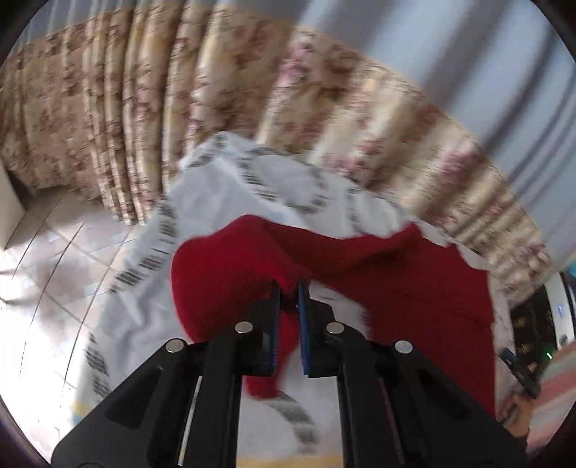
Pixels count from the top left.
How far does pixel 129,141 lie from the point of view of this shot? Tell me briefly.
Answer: Looking through the camera, pixel 129,141 is about 54.0 centimeters away.
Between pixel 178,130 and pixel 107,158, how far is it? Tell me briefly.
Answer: The actual distance between pixel 107,158 and pixel 178,130 is close to 36.3 centimeters.
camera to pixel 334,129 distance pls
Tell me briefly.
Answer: Pixel 334,129 sits 54.6 centimeters from the camera.
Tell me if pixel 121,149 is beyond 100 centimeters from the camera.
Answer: No
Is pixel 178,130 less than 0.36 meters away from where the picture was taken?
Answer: No
